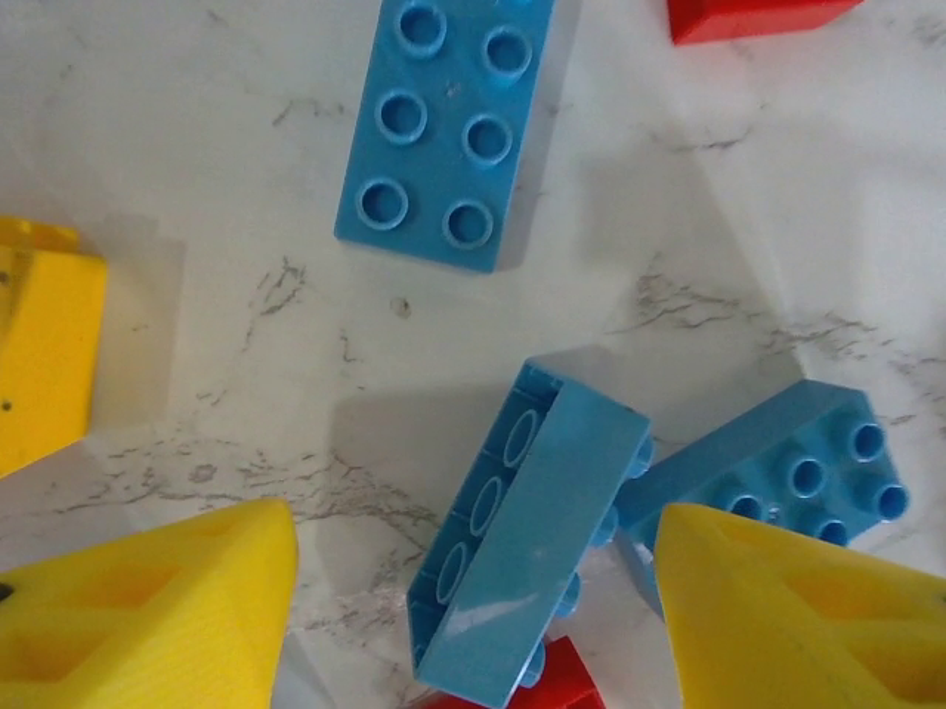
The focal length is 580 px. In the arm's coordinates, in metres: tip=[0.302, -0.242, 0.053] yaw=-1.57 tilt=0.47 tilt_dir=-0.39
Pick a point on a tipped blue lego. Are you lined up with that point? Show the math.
Tipped blue lego: pixel (525, 547)
Spot straight below the gripper: (444, 464)
Gap right in the image ≈ 0.011 m
Gap up in the image ≈ -0.007 m
Image right, in the arm's axes = (cos(yaw), sin(yaw)) = (cos(-1.57), sin(-1.57)) = (0.001, -1.000)
Image up, in the arm's axes = (-sin(yaw), cos(yaw)) = (1.000, 0.001)
Move = gap right × image right + gap up × image up = 0.011 × (0.001, -1.000) + (-0.007) × (1.000, 0.001) = (-0.007, -0.011) m
New position = tip + move = (0.302, -0.242) + (-0.007, -0.011) = (0.295, -0.253) m
Distance to move = √((-0.007)² + (-0.011)²) = 0.013 m
Lined up (within 0.02 m)? 0.013 < 0.02, so yes
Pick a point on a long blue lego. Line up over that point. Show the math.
Long blue lego: pixel (444, 126)
Spot straight below the gripper: (444, 464)
Gap right in the image ≈ -0.004 m
Gap up in the image ≈ 0.070 m
Image right, in the arm's axes = (cos(yaw), sin(yaw)) = (cos(-1.57), sin(-1.57)) = (0.001, -1.000)
Image up, in the arm's axes = (-sin(yaw), cos(yaw)) = (1.000, 0.001)
Move = gap right × image right + gap up × image up = -0.004 × (0.001, -1.000) + 0.070 × (1.000, 0.001) = (0.070, 0.004) m
New position = tip + move = (0.302, -0.242) + (0.070, 0.004) = (0.372, -0.238) m
Distance to move = √(0.070² + 0.004²) = 0.070 m
Lined up to begin with (within 0.02 m)? 0.070 ≥ 0.02, so no
